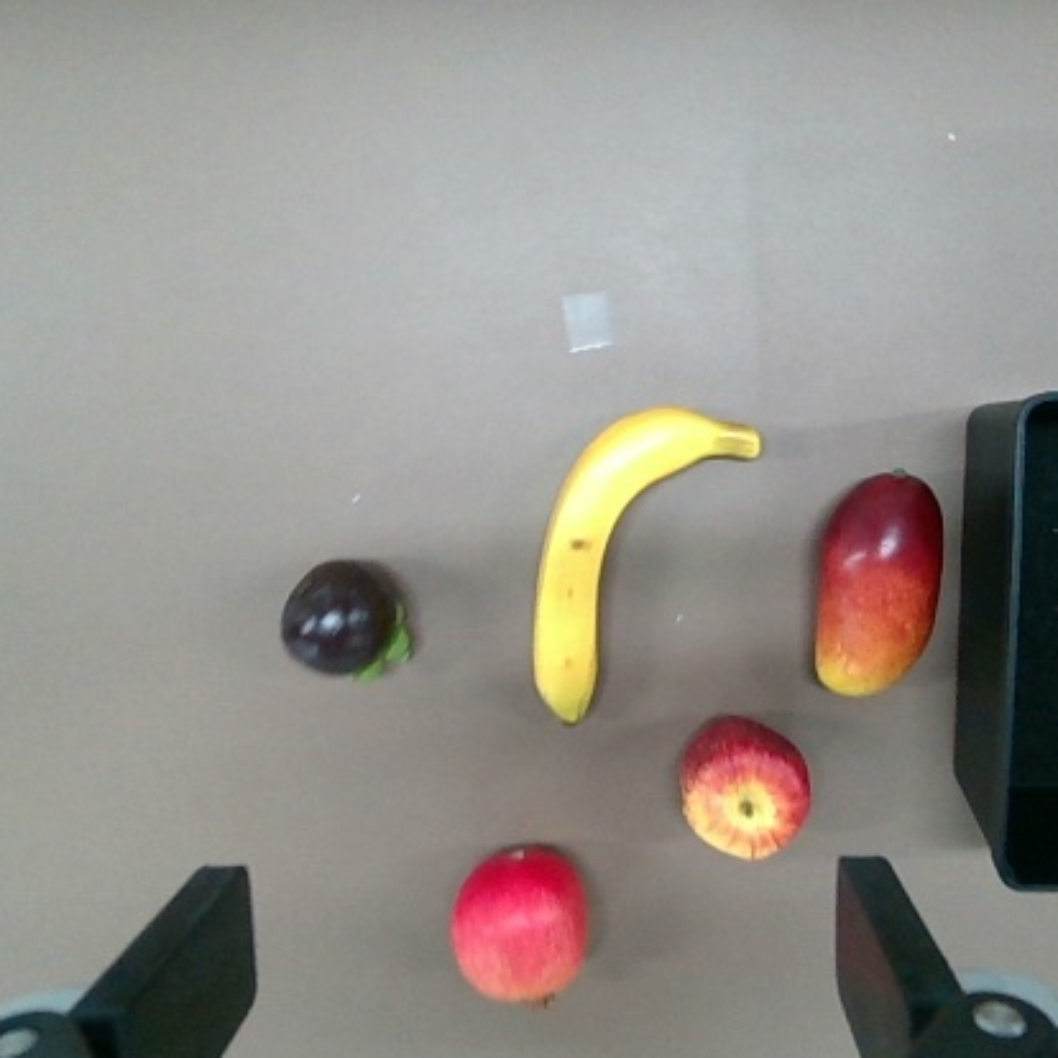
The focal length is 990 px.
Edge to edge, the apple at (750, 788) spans 7.0 cm.
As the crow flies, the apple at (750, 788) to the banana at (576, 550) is 15.2 cm.
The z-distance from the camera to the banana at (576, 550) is 52.1 cm.
